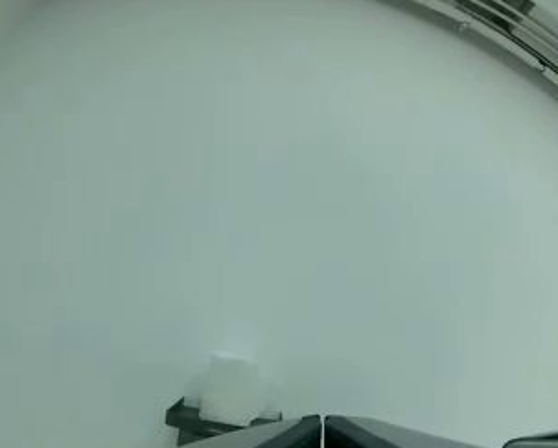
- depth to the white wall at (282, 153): 63.3 centimeters.
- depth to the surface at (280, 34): 82.7 centimeters.
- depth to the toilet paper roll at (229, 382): 43.4 centimeters.
